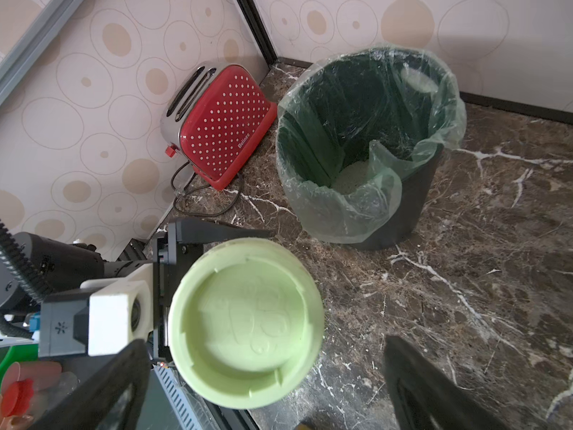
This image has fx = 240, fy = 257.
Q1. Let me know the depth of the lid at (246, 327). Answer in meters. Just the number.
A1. 0.122

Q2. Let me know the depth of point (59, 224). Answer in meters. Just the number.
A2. 0.569

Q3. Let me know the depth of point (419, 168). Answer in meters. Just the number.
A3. 0.242

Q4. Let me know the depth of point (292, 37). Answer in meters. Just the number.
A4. 0.702

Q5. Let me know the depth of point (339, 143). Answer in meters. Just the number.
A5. 0.442

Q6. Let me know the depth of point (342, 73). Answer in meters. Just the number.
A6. 0.343

